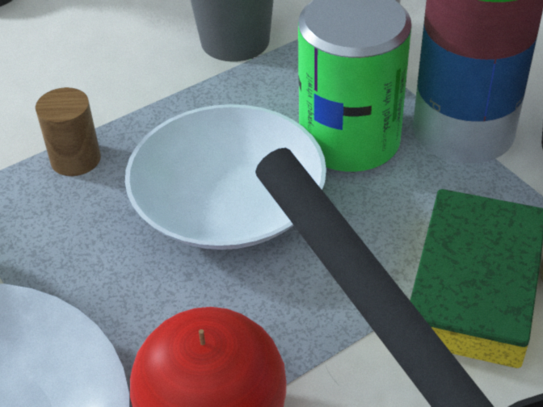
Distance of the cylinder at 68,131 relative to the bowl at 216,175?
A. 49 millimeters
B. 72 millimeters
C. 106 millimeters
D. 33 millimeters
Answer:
C.
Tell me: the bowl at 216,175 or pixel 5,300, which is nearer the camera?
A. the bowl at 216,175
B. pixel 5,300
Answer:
B.
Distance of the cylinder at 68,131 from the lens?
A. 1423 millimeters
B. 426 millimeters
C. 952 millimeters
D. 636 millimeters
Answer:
D.
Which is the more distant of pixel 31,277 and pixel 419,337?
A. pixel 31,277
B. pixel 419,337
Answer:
A.
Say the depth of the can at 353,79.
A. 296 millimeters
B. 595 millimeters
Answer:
B.
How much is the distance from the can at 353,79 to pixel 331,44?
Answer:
27 millimeters
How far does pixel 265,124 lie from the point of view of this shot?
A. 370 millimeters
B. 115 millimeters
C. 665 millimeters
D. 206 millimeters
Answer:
C.
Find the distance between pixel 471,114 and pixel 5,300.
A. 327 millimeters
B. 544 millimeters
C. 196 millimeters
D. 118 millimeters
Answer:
A.
